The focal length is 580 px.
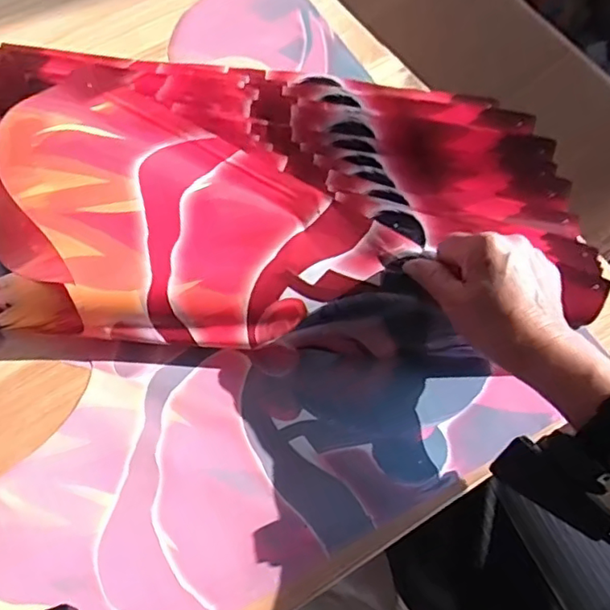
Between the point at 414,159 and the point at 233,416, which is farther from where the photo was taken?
the point at 414,159

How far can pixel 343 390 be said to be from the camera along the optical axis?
0.44 m

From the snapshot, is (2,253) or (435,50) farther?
(435,50)

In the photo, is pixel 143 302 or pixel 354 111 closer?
pixel 143 302

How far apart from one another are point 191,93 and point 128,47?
0.364 feet

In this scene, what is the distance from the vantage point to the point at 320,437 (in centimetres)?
43.1

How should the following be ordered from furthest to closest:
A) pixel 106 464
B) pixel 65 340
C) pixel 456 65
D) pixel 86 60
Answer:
pixel 456 65, pixel 86 60, pixel 65 340, pixel 106 464

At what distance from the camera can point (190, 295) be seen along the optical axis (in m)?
0.44

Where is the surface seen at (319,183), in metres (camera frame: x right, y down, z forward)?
(0.009, -0.101, 0.514)

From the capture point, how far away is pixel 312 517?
0.40 meters

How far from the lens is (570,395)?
1.181ft

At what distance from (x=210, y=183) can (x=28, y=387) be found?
0.721 feet

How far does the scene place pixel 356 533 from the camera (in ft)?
1.31

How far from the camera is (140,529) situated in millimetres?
391

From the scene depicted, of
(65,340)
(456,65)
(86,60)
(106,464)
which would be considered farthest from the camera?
(456,65)

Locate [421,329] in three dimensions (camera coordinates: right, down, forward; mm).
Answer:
(86, 22, 449)

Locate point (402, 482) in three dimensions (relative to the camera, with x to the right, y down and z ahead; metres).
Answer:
(0.070, 0.131, 0.418)

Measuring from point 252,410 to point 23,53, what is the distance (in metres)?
0.44

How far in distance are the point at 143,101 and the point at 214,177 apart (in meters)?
0.11

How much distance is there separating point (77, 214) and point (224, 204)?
11.3cm

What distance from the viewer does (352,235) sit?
469mm

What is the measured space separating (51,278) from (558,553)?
43.9cm

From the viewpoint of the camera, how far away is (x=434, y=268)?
17.25 inches
